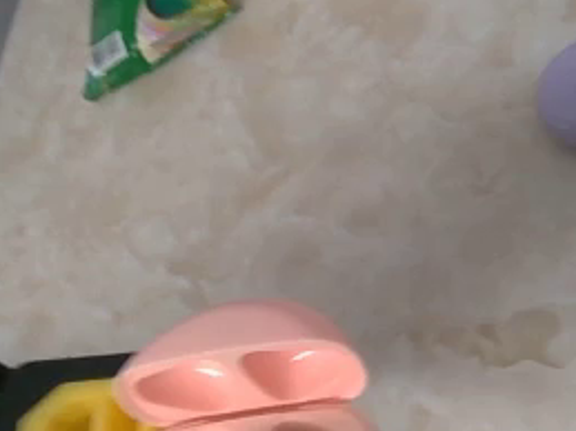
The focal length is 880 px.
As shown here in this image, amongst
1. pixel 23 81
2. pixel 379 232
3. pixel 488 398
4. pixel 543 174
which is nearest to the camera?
pixel 488 398

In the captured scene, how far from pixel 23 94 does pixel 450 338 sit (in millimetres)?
462

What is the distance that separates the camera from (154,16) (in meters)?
0.596

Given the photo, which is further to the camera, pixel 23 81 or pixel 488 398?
pixel 23 81

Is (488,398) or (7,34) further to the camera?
(7,34)

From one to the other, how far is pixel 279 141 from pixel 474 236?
0.152 metres

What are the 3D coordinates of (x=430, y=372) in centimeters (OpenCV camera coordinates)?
(6.5, 7.2, 39.2)

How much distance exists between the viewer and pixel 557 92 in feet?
1.256

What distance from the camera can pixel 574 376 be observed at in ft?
1.143

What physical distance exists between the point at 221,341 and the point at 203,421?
0.020 meters

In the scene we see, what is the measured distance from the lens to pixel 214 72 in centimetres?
57.7

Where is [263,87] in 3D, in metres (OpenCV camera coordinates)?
(-0.014, -0.076, 0.541)

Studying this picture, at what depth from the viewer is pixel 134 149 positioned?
1.972 feet

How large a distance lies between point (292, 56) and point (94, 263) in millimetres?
187

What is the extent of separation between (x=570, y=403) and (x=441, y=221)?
114mm

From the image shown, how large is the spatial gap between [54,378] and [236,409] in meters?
0.048

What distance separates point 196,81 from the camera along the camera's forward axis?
1.924 ft

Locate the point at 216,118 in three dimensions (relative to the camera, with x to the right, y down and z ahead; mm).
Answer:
(-43, -59, 558)

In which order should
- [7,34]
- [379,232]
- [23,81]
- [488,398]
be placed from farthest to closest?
[7,34] > [23,81] > [379,232] > [488,398]

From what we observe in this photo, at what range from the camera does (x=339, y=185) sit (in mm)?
472

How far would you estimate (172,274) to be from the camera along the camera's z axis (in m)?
0.530

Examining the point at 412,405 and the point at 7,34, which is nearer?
the point at 412,405

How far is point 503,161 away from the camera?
410mm
